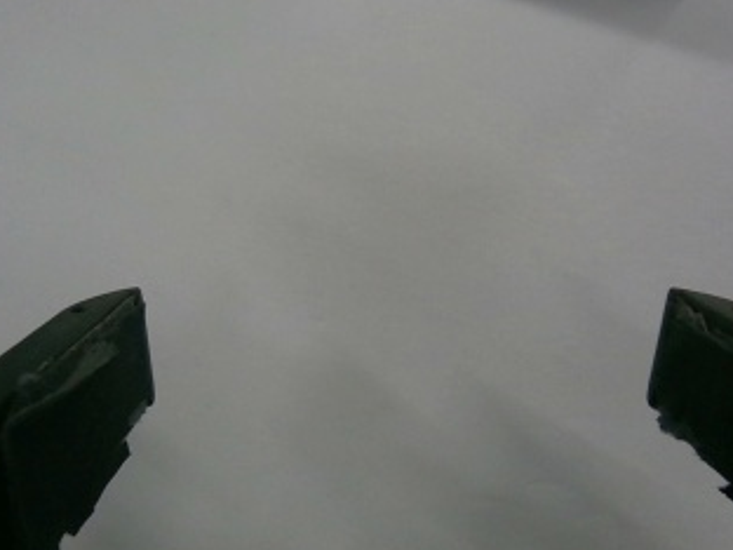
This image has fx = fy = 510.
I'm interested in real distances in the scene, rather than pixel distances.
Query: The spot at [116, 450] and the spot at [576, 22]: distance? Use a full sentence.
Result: The spot at [576, 22] lies at a distance from the spot at [116, 450] of about 8.8in.
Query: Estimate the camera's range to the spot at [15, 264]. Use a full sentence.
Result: The range from the camera to the spot at [15, 264] is 6.2in.
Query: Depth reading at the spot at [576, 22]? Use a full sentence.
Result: The spot at [576, 22] has a depth from the camera of 8.2in.
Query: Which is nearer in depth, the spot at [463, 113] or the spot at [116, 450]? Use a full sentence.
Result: Of the spot at [116, 450] and the spot at [463, 113], the one nearer the lens is the spot at [116, 450].
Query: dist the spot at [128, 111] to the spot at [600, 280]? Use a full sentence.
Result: The actual distance between the spot at [128, 111] and the spot at [600, 280] is close to 6.9in.
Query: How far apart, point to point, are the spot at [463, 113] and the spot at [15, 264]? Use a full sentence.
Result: The real-world distance between the spot at [463, 113] and the spot at [15, 264] is approximately 6.2in.
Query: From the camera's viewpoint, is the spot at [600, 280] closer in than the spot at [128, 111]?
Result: Yes.
